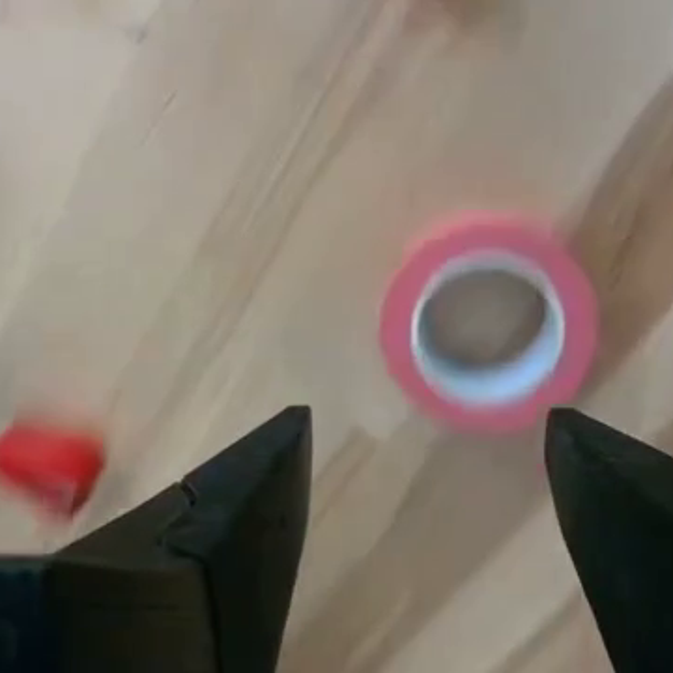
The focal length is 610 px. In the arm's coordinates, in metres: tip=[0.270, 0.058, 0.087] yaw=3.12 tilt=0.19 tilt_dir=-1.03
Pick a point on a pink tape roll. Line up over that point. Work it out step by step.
Pink tape roll: pixel (490, 324)
Spot straight below the gripper: (435, 364)
Gap right in the image ≈ 0.017 m
Gap up in the image ≈ 0.008 m
Image right, in the arm's axes = (cos(yaw), sin(yaw)) = (cos(3.12), sin(3.12)) = (-1.000, 0.022)
Image up, in the arm's axes = (-sin(yaw), cos(yaw)) = (-0.022, -1.000)
Move = gap right * image right + gap up * image up = 0.017 * (-1.000, 0.022) + 0.008 * (-0.022, -1.000) = (-0.017, -0.008) m
Goal = tip + move = (0.270, 0.058) + (-0.017, -0.008) = (0.253, 0.050) m
Distance to move = sqrt((-0.017)^2 + (-0.008)^2) = 0.019 m
Lined up to begin with (within 0.02 m)? 0.019 < 0.02, so yes
